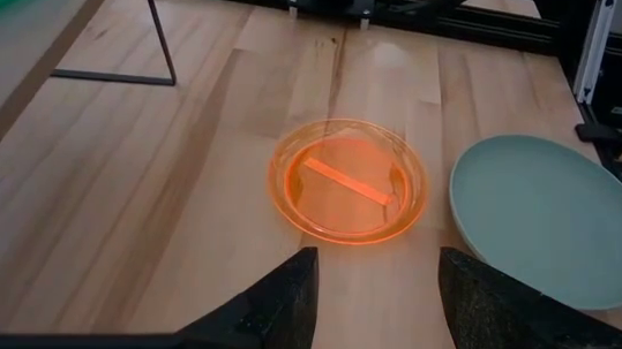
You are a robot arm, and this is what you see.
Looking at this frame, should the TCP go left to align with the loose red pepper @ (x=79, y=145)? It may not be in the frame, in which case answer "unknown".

unknown

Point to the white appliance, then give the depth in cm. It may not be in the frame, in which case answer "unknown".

unknown

Where in the image do you see the orange plate, and how far from the camera (in cm)? It may not be in the frame, in which case answer "unknown".

(x=349, y=181), 39.0 cm

How far ahead along the tool axis is the mint green plate from the TCP? Report lengths in cm. It may not be in the frame, in which case answer "unknown".

26.6 cm

